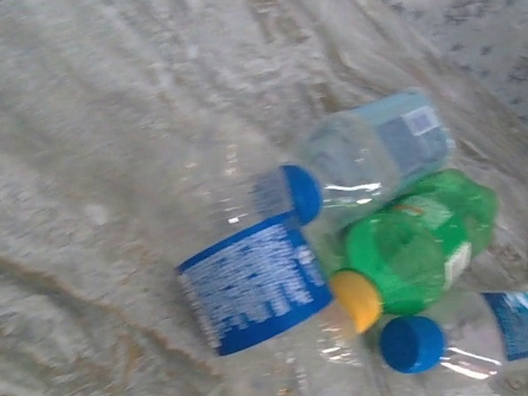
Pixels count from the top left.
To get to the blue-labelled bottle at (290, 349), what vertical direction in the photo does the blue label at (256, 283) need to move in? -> Down
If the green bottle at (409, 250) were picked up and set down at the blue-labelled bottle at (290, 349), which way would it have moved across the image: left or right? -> Left
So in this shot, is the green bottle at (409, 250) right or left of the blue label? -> Right
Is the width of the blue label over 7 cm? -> No
